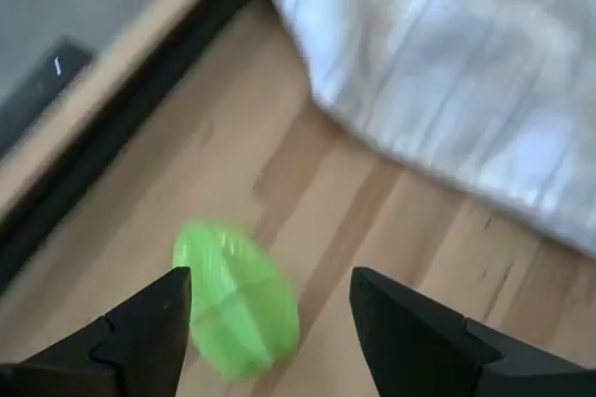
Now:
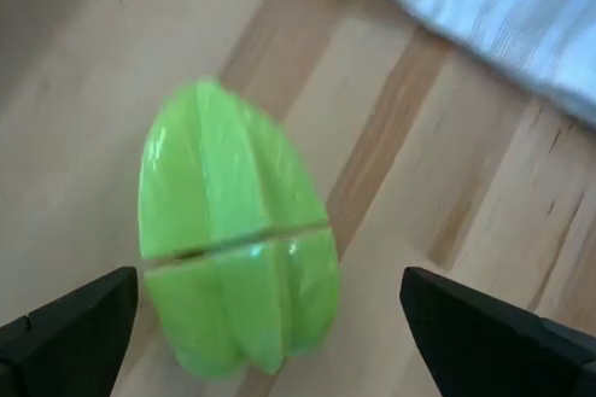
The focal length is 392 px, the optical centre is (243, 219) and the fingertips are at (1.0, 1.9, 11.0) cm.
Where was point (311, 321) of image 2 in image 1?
[285, 338]
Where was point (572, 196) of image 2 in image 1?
[501, 266]
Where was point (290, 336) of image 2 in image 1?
[273, 348]
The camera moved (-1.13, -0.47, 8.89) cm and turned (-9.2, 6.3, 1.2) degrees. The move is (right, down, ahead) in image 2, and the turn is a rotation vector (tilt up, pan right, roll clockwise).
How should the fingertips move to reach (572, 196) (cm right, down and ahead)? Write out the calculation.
Same point in image 1: (501, 266)
Lens distortion: small
Corrected for the turn = (501, 266) rotated by (9.2, -6.3, -1.2) degrees = (442, 197)
Shift in x = 442 - 572 = -130 px
Pixels from centre = 442 - 243 = 199 px
Depth = (focal length * move right - pixels from centre * move ahead) / shift = (392 * (-1.13) - 199 * 8.89) / (-130) = (-442.96 - 1769.11) / (-130) = -2212.07 / (-130) = 17.0 cm
Right of the camera ~ 14.5 cm
Down from the camera ~ -1.0 cm
From the fingertips = (right, down, depth) - fingertips = (14.5, -1.0, 17.0) - (1.0, 1.9, 11.0) = (13.5, -2.9, 6.0) cm
Between the fingers? no
